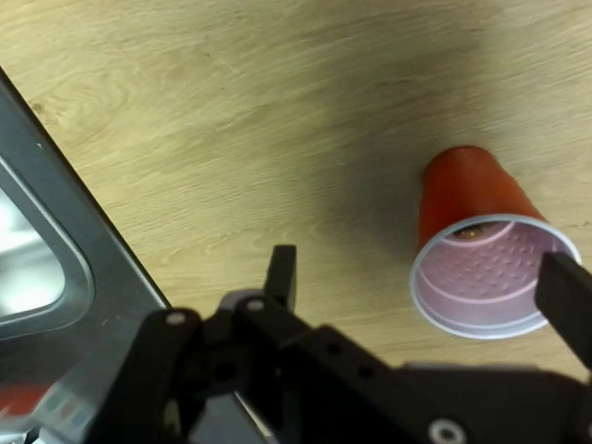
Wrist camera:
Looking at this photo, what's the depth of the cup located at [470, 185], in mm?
272 mm
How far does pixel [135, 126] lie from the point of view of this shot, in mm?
379 mm
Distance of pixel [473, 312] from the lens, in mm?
286 mm
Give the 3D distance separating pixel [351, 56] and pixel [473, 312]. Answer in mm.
195 mm
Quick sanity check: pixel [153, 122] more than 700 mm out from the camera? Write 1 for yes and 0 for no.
0
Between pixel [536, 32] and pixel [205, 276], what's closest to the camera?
pixel [536, 32]
